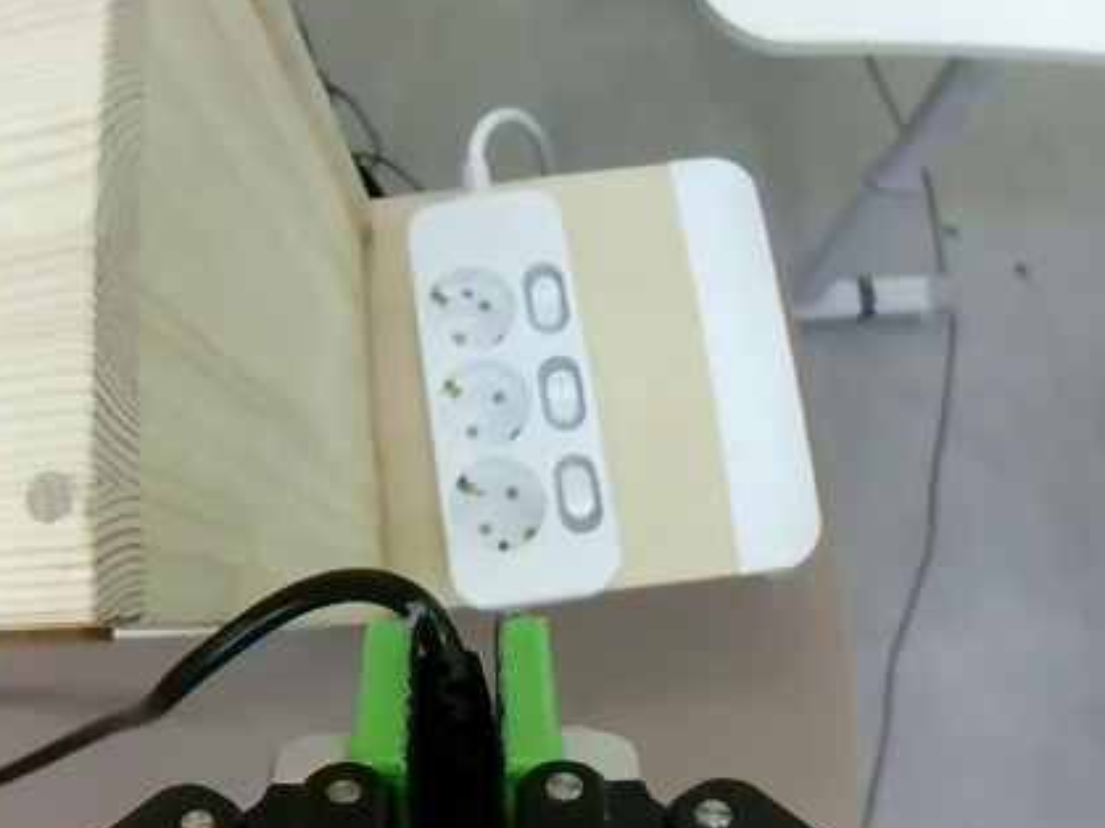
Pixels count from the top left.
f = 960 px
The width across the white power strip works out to 7 centimetres.
